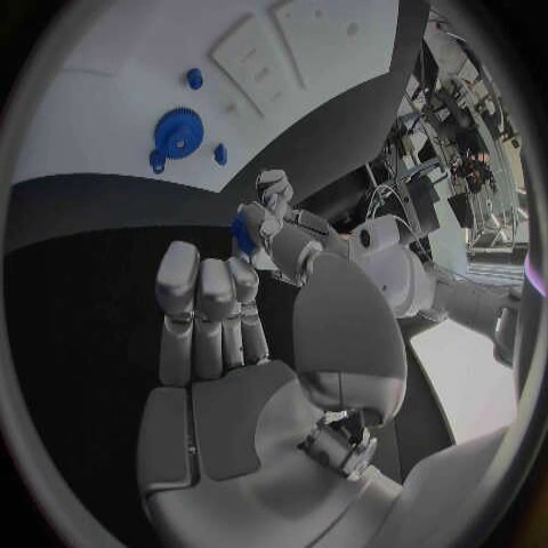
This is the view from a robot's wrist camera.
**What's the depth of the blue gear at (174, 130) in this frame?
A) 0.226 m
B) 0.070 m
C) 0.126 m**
C) 0.126 m

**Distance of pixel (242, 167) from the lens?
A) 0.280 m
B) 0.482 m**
A) 0.280 m

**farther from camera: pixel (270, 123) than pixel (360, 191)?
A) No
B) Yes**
A) No

